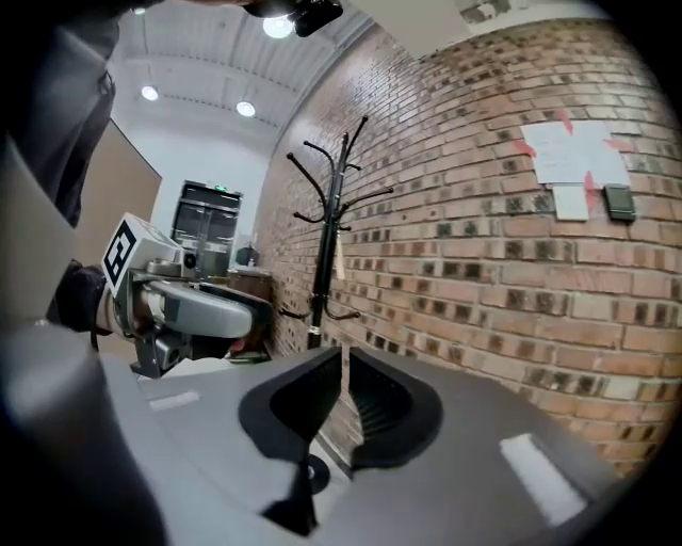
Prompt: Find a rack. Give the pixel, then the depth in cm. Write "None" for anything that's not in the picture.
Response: <326, 235>, 53.1 cm

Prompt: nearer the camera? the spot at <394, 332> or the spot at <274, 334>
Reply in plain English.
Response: Should be the spot at <394, 332>.

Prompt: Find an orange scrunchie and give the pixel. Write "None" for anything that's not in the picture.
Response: None

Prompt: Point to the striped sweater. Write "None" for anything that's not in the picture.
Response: None

